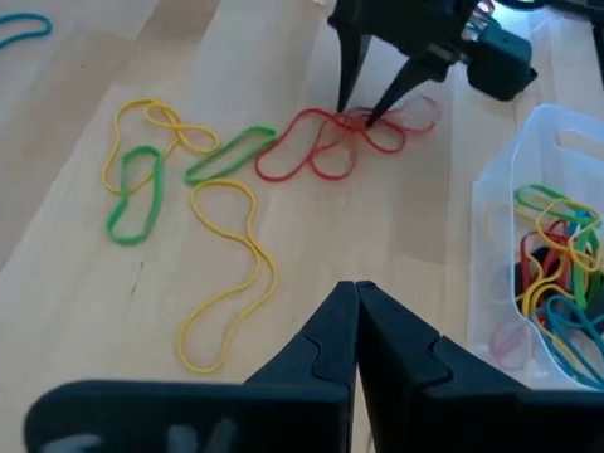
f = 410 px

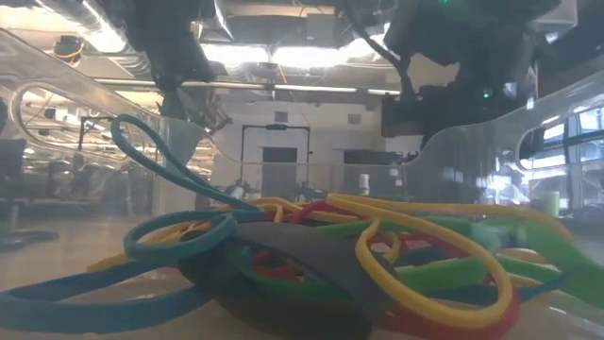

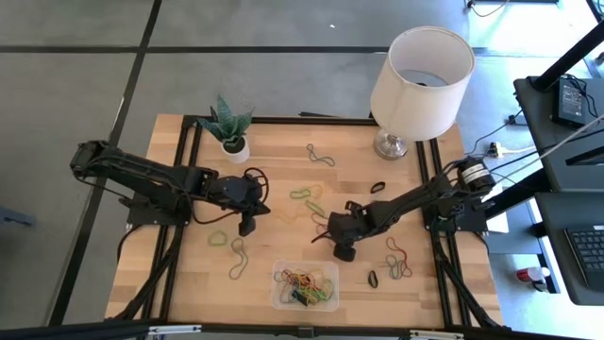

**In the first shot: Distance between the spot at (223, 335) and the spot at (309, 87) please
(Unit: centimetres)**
22.1 cm

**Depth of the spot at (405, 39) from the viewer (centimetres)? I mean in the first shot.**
25.7 cm

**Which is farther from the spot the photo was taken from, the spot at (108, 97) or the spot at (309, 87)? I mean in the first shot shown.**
the spot at (309, 87)

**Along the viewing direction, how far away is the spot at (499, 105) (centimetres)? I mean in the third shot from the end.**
40.1 cm

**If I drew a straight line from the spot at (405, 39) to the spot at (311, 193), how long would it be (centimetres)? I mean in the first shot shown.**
12.1 cm

